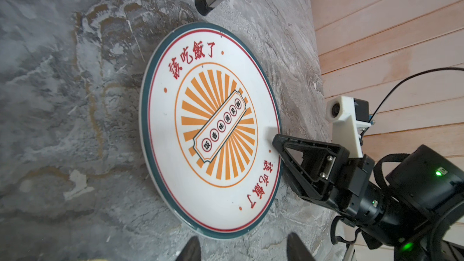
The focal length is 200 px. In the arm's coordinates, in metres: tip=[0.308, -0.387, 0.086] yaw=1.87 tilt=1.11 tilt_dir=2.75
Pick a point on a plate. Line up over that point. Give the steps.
Plate: pixel (209, 122)
Where the gripper would land: (165, 228)
Error right in the image ≈ 0.031 m
Error up in the image ≈ 0.080 m
Image right, in the arm's axes = (cos(yaw), sin(yaw)) = (cos(1.87), sin(1.87)) = (-0.295, 0.956)
Image up, in the arm's axes = (-sin(yaw), cos(yaw)) = (-0.956, -0.295)
Move = error right × image right + error up × image up = 0.031 × (-0.295, 0.956) + 0.080 × (-0.956, -0.295) = (-0.086, 0.006) m
New position = tip + move = (0.308, -0.387) + (-0.086, 0.006) = (0.222, -0.381) m
Distance to move = √((-0.086)² + 0.006²) = 0.086 m
Lined up before the move (within 0.02 m)? 0.086 ≥ 0.02, so no
